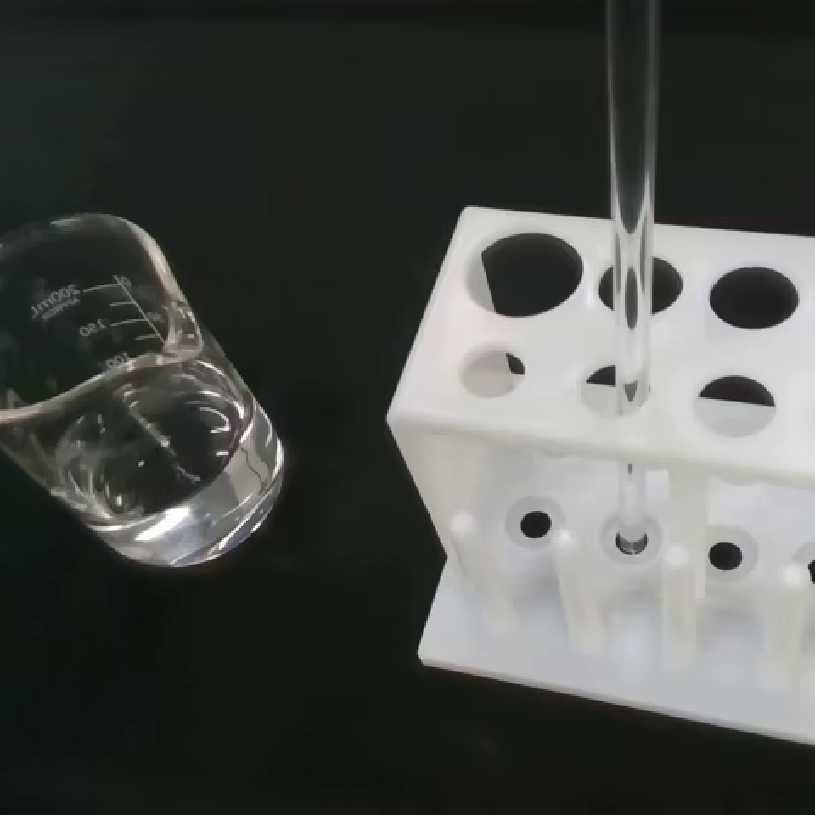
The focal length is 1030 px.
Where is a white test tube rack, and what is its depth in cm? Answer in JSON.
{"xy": [788, 348], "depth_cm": 24.6}
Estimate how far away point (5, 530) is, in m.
0.352
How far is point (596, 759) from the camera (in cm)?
28.7
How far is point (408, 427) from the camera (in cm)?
25.2
